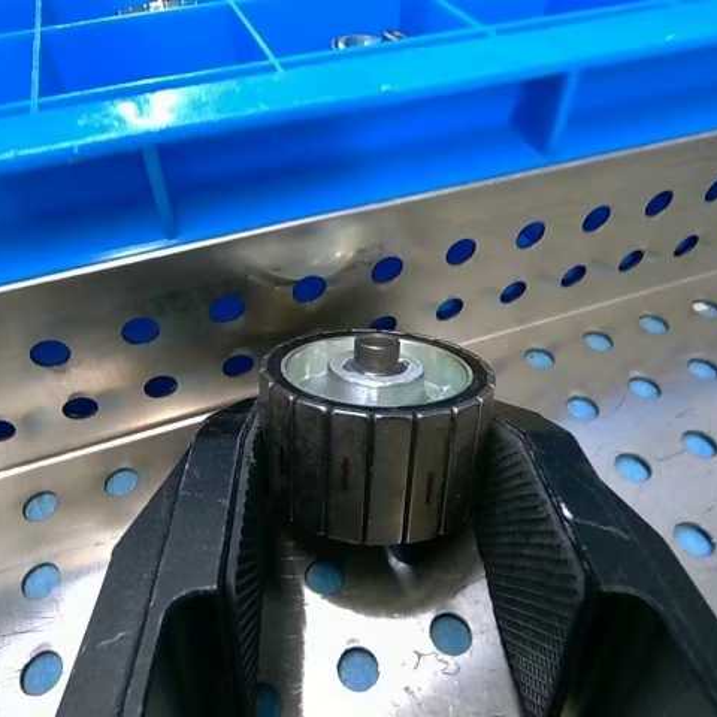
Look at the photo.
To grasp the metal rollers, the gripper must open about 0.03 m.
